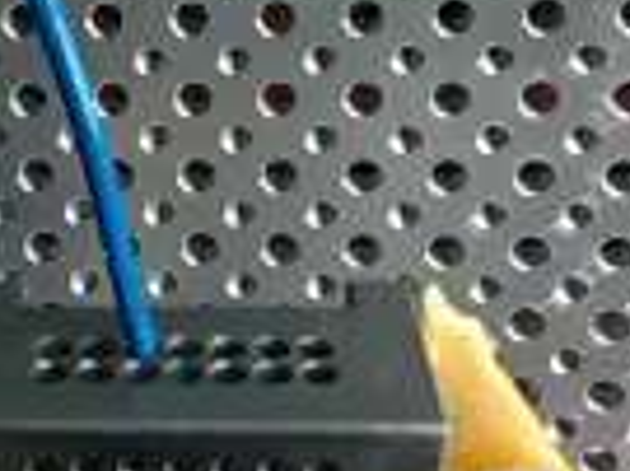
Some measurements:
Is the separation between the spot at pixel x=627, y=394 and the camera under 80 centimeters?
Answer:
Yes.
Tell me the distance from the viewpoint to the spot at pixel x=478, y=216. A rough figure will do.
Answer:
Roughly 35 centimeters.
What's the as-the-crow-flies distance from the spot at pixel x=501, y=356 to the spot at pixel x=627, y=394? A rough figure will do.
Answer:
That's roughly 3 centimeters.
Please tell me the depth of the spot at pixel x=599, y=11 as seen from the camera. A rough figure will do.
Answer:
Looks like 32 centimeters.
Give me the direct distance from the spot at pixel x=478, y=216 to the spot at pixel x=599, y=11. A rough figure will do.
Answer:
They're about 6 centimeters apart.
